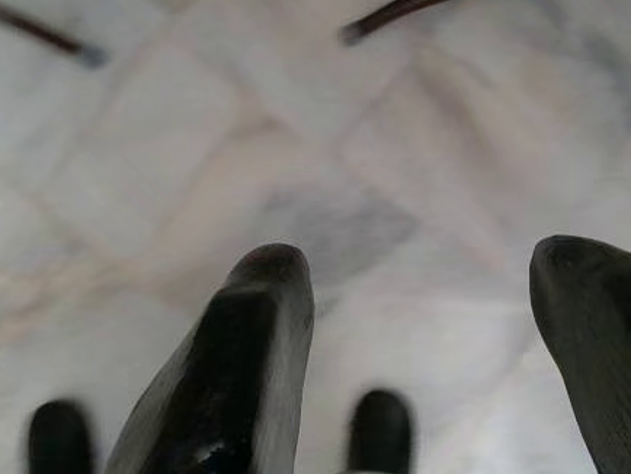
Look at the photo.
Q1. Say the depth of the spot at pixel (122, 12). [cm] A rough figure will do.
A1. 83 centimeters.

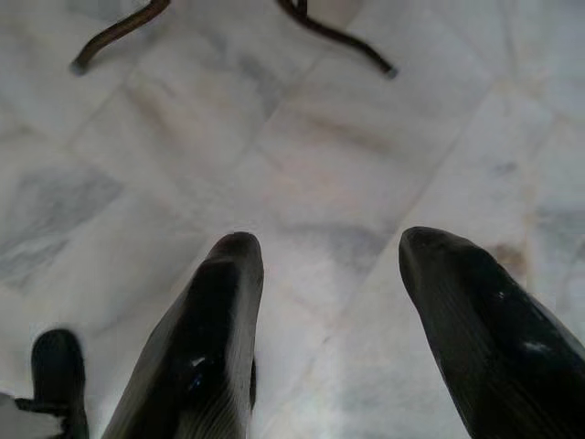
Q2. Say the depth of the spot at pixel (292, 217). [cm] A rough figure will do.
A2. 69 centimeters.

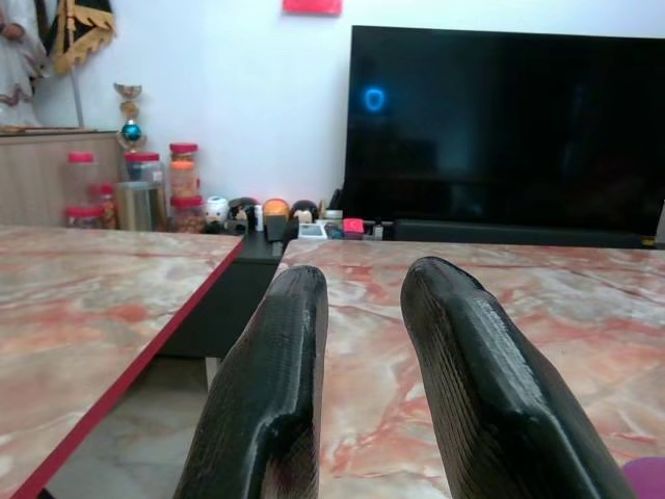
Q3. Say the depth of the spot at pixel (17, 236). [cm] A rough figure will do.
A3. 85 centimeters.

